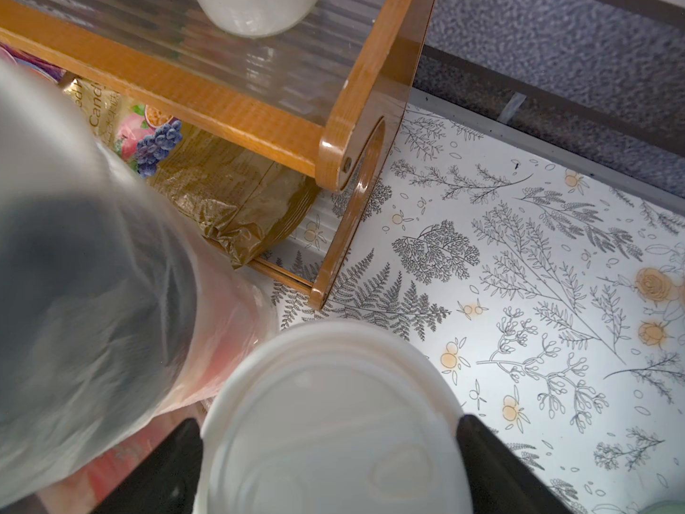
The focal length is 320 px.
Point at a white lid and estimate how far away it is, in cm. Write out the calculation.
Position in the image: (332, 453)
Edges: (203, 427), (455, 427)
Size in the image = 455 − 203 = 252 px
Real size ≈ 7.3 cm
Depth = focal length × real size / size in the image = 320 × 7.3 / 252 = 9.3 cm
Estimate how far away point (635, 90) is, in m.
0.256
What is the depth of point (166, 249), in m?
0.098
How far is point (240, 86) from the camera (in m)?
0.153
